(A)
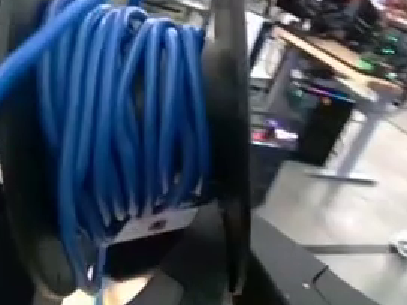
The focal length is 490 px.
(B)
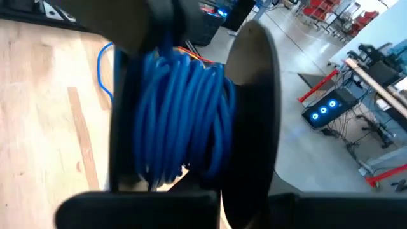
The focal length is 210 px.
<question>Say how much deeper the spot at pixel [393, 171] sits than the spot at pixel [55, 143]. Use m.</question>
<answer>2.11 metres.</answer>
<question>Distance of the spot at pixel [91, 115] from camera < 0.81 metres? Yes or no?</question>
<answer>Yes.</answer>
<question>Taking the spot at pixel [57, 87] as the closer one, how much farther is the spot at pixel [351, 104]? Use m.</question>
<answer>1.88 metres.</answer>
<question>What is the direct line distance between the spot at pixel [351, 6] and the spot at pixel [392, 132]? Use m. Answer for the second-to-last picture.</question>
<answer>1.87 metres.</answer>
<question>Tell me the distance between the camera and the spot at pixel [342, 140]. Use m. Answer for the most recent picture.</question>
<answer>2.72 metres.</answer>
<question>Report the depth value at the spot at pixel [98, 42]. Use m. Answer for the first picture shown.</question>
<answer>0.09 metres.</answer>
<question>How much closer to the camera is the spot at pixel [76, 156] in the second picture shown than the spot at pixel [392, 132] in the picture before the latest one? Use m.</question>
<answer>4.86 metres.</answer>
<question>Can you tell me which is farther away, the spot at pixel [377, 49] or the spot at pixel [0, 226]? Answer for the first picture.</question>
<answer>The spot at pixel [377, 49].</answer>
